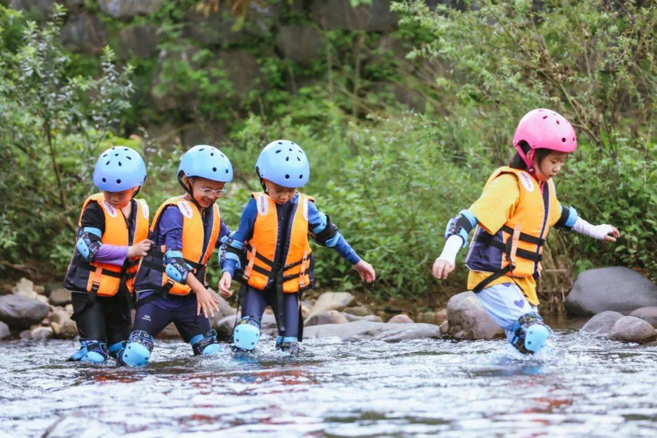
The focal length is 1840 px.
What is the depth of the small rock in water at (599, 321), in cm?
1508.6
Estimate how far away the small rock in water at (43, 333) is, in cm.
1795.3
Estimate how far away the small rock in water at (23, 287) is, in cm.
2070.3
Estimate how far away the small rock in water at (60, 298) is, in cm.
2039.1
